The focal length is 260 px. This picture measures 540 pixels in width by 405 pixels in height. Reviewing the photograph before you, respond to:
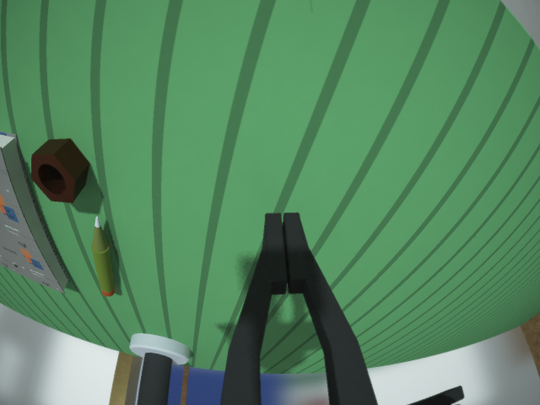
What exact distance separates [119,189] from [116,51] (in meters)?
0.078

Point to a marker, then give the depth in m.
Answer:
(102, 260), 0.155 m

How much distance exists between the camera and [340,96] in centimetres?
10.3

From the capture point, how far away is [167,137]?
0.369 ft

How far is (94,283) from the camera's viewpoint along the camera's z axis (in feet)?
0.662

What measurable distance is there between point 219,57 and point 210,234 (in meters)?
0.104

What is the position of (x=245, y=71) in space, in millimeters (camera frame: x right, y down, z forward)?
(-10, -53, 95)

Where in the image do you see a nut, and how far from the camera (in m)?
(66, 164), 0.101 m

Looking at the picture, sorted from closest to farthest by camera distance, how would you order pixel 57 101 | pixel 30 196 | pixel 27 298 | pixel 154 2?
pixel 154 2 → pixel 57 101 → pixel 30 196 → pixel 27 298

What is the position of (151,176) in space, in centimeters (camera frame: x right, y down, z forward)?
(-6.3, -1.4, 12.7)

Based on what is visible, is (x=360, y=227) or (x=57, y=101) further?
(x=360, y=227)

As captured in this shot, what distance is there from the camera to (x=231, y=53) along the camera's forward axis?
90 millimetres

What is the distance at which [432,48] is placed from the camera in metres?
0.085

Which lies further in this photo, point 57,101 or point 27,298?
point 27,298

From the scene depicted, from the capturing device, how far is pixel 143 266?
18.0 cm

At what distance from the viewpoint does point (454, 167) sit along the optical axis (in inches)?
5.01

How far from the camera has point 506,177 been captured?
13.2 cm

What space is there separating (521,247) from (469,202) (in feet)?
0.574

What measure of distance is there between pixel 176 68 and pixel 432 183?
0.151 meters
